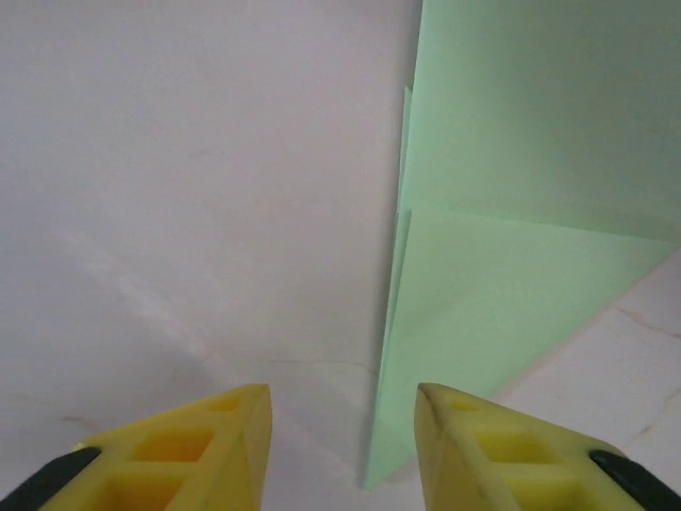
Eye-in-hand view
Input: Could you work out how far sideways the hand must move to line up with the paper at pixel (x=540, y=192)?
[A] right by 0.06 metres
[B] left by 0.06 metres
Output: A
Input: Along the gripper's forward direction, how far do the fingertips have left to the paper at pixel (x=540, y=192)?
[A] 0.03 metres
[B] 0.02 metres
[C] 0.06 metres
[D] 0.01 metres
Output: C
